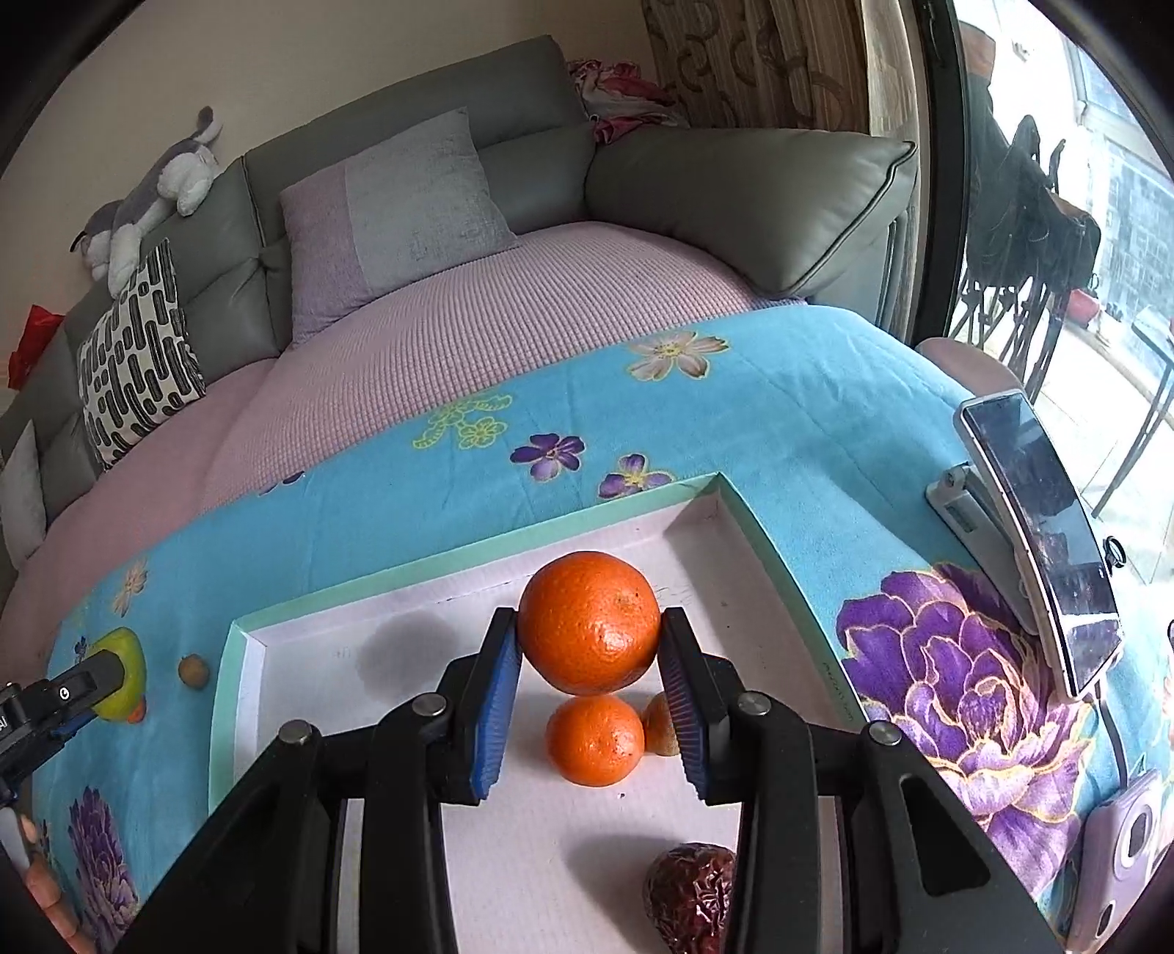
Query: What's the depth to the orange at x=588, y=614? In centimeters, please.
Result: Its depth is about 10.6 cm.
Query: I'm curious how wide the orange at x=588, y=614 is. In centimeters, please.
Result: Best guess: 3.6 cm.
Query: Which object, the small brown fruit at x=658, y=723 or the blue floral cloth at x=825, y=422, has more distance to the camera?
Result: I think the blue floral cloth.
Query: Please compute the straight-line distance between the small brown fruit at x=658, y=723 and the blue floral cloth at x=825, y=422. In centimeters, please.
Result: roughly 21.0 cm
